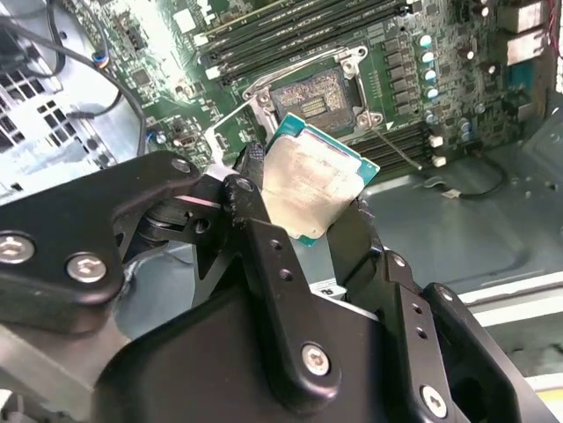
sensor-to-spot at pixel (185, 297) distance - 30.6cm.
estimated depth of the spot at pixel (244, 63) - 26.7cm.
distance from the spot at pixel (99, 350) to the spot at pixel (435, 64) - 29.1cm.
